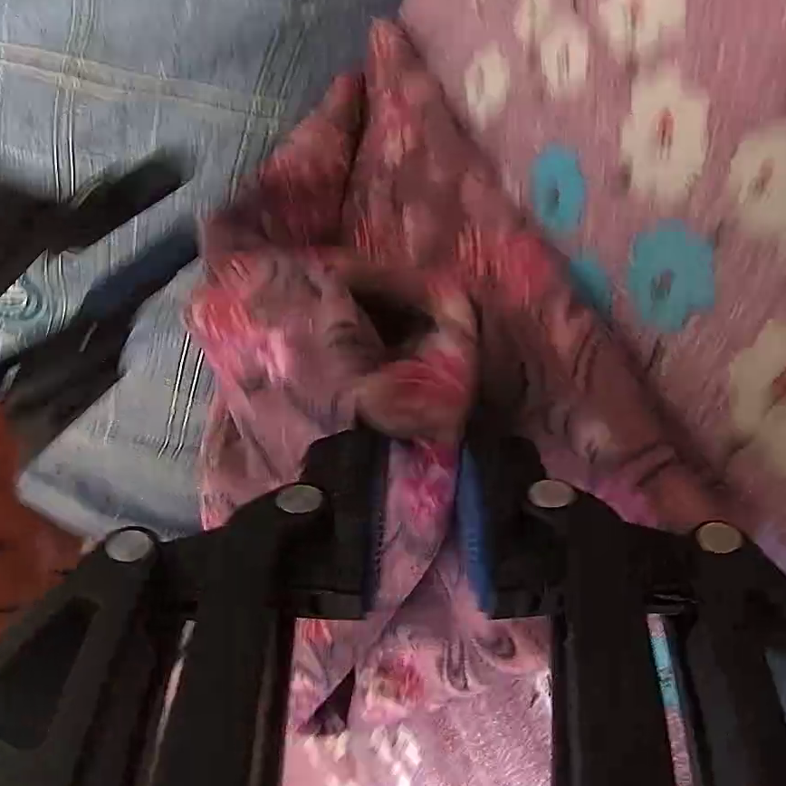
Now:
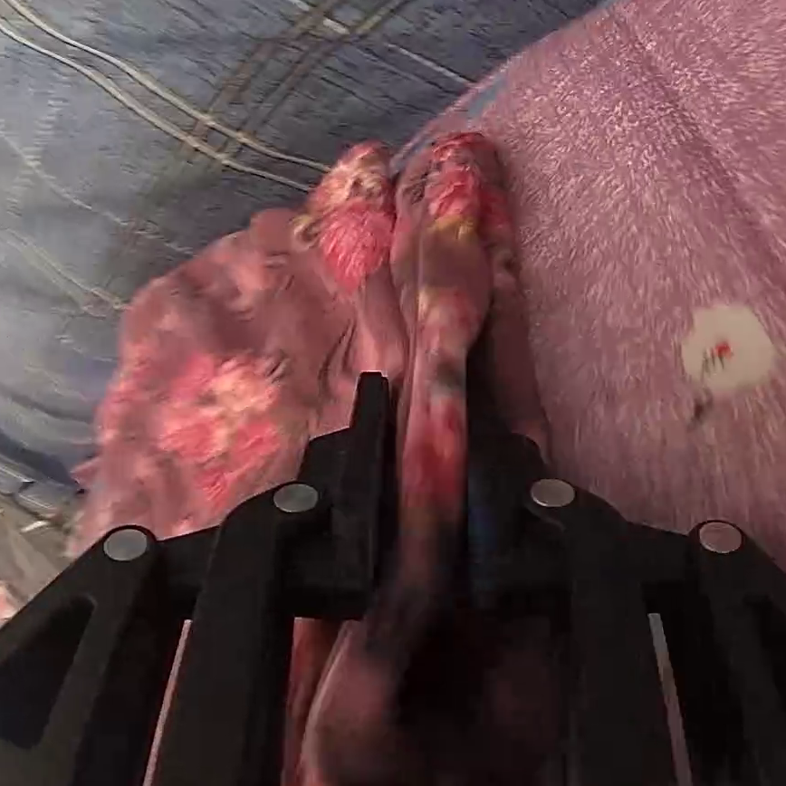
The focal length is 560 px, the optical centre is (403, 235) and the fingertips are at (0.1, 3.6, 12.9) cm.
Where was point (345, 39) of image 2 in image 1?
[317, 12]
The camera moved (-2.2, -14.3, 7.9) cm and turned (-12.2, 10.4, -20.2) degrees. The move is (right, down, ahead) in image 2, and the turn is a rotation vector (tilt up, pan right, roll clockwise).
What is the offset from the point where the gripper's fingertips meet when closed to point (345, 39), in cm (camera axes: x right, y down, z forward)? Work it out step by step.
In image 1: (317, 12)
Lens distortion: too large to triangulate
Estimated depth ≈ 18.9 cm
Right of the camera ≈ -2.1 cm
Down from the camera ≈ -7.0 cm
Offset = (right, down, depth) - fingertips = (-2.1, -7.0, 18.9) - (0.1, 3.6, 12.9) = (-2.2, -10.6, 6.0) cm
Between the fingers? no
